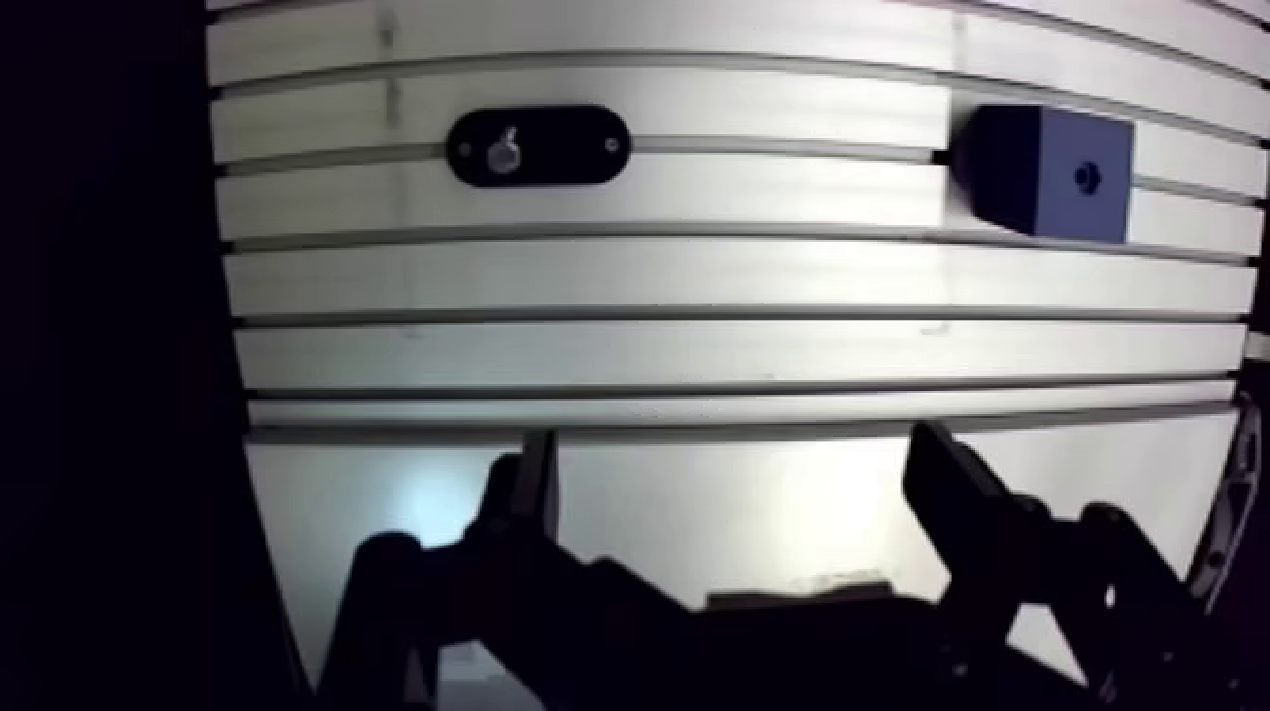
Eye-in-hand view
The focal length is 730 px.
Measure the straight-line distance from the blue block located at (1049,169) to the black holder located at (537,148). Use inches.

about 11.3 inches

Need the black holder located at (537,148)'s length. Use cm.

about 10.5 centimetres

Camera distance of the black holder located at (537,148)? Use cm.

about 38.9 centimetres

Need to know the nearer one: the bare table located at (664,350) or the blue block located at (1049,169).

the blue block

